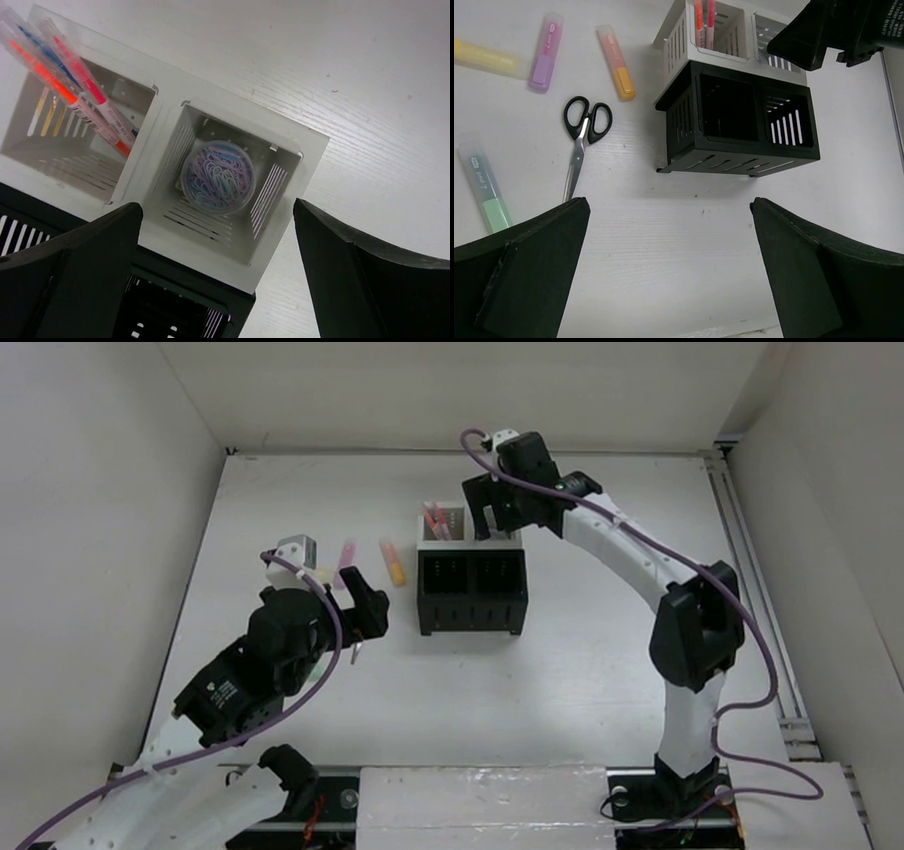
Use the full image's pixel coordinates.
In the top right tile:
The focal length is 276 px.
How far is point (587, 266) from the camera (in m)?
0.345
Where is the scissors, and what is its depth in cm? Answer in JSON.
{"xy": [580, 137], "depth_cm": 36.9}
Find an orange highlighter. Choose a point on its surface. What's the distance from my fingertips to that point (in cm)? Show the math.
Where the fingertips would meet: pixel (670, 203), depth ≈ 14.9 cm
Orange highlighter: pixel (617, 63), depth ≈ 40.0 cm
Forward = object depth - fingertip depth = 40.0 - 14.9 = 25.1 cm
Right of the fingertips ≈ -8.7 cm
Down from the fingertips ≈ -17.6 cm
Total distance = √(forward² + right² + down²) = √(25.1² + (-8.7)² + (-17.6)²) = 31.9 cm
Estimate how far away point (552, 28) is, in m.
0.373
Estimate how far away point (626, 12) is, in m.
0.440
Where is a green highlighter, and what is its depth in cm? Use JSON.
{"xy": [486, 187], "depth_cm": 30.7}
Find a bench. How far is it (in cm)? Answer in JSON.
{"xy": [665, 218], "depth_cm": 39.8}
